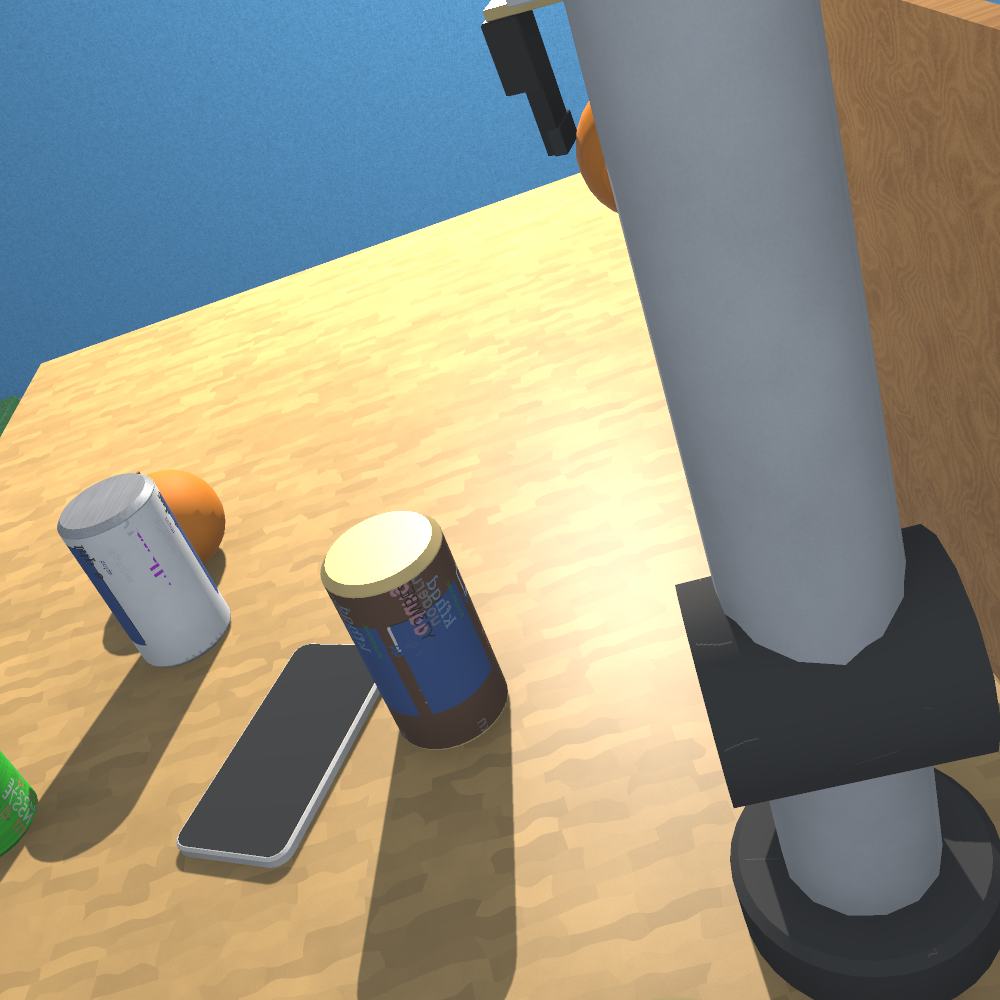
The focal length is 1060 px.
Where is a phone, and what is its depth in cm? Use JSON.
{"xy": [283, 760], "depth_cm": 60.0}
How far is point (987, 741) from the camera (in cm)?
33.2
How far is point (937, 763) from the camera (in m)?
0.340
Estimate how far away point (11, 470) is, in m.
1.077
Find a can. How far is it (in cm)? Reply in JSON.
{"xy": [145, 569], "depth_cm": 67.2}
